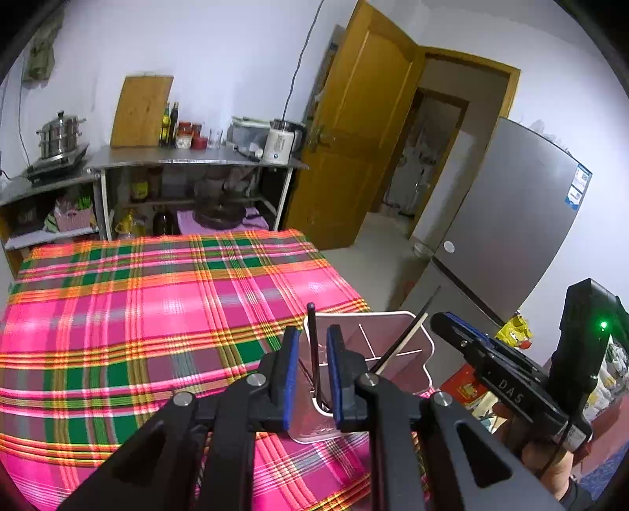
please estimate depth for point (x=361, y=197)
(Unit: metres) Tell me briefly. Depth: 1.89 m.
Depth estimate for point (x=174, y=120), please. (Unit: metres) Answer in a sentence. The camera is 1.03 m from point (x=174, y=120).
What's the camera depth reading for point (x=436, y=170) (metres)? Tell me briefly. Roughly 2.43 m.
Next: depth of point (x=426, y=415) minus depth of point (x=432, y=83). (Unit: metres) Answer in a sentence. I'd say -2.04 m.
